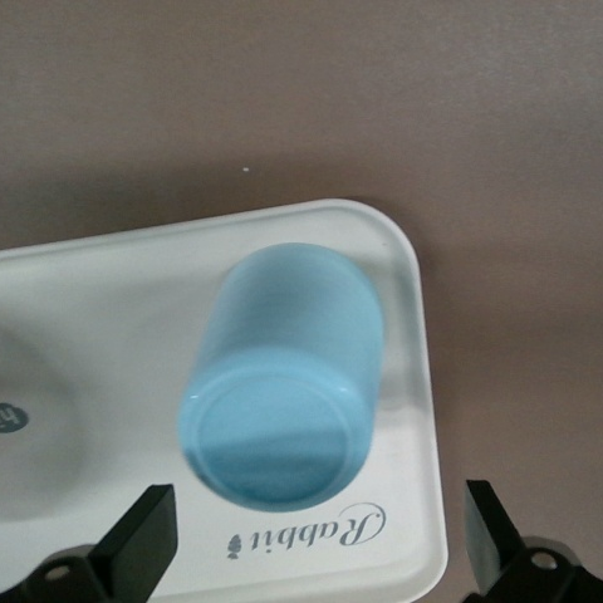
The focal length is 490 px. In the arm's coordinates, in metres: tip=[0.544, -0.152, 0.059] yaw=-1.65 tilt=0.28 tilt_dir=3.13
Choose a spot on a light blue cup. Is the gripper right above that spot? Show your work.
Light blue cup: pixel (284, 378)
Spot straight below the gripper: (327, 388)
Error right in the picture ≈ -0.007 m
Error up in the picture ≈ 0.054 m
Picture right, in the arm's axes = (cos(yaw), sin(yaw)) = (cos(-1.65), sin(-1.65)) = (-0.079, -0.997)
Picture up, in the arm's axes = (-sin(yaw), cos(yaw)) = (0.997, -0.079)
Move = error right · picture right + error up · picture up = -0.007 · (-0.079, -0.997) + 0.054 · (0.997, -0.079) = (0.054, 0.003) m
New position = tip + move = (0.544, -0.152) + (0.054, 0.003) = (0.598, -0.149) m
Length of the move = √(0.054² + 0.003²) = 0.054 m
Lined up (within 0.02 m)? 0.054 ≥ 0.02, so no
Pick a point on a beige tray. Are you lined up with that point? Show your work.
Beige tray: pixel (99, 289)
Spot straight below the gripper: (327, 388)
Error right in the picture ≈ -0.096 m
Error up in the picture ≈ 0.052 m
Picture right, in the arm's axes = (cos(yaw), sin(yaw)) = (cos(-1.65), sin(-1.65)) = (-0.079, -0.997)
Picture up, in the arm's axes = (-sin(yaw), cos(yaw)) = (0.997, -0.079)
Move = error right · picture right + error up · picture up = -0.096 · (-0.079, -0.997) + 0.052 · (0.997, -0.079) = (0.059, 0.092) m
New position = tip + move = (0.544, -0.152) + (0.059, 0.092) = (0.603, -0.060) m
Length of the move = √(0.059² + 0.092²) = 0.109 m
Lined up (within 0.02 m)? 0.109 ≥ 0.02, so no
